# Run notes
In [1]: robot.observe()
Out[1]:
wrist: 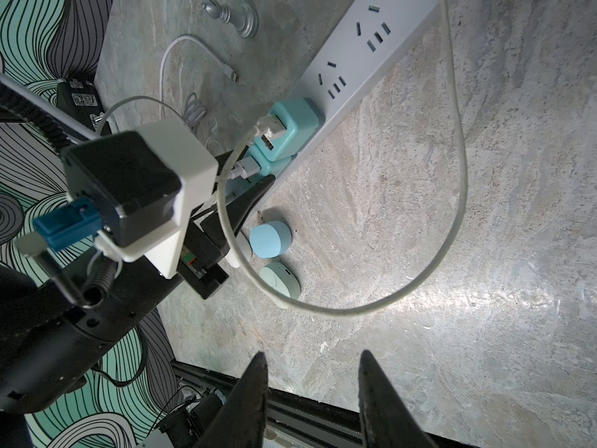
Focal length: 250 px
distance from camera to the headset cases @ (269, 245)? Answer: Around 12.2 inches.
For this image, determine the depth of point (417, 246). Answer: Around 8.8 inches.
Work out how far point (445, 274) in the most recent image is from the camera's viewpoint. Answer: Around 8.4 inches.
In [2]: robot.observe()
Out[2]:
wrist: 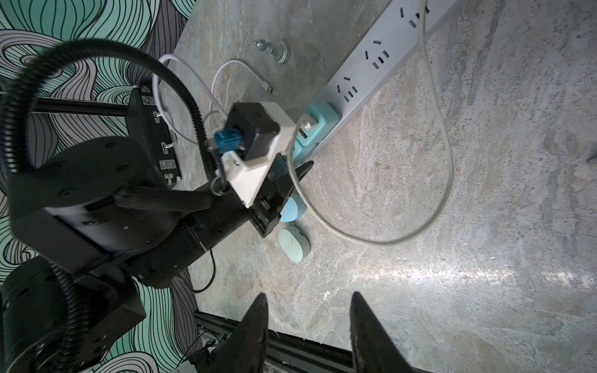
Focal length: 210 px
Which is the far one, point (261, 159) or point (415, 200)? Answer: Point (415, 200).
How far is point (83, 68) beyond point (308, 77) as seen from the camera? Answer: Around 9.6 inches.
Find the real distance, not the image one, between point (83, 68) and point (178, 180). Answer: Around 13.9 inches.
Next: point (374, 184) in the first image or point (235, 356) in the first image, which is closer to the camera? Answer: Point (374, 184) in the first image.
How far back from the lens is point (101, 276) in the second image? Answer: Around 6.3 inches.
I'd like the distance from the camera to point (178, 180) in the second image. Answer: Around 25.5 inches.
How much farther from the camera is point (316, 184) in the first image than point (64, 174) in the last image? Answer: 5.6 inches.
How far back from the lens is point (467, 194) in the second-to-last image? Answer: Around 7.4 inches.
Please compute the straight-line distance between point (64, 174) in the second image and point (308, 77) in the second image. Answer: Around 11.0 inches.
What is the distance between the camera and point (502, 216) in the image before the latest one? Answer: Around 7.0 inches.
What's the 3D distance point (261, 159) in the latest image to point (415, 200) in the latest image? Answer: Around 7.2 inches.
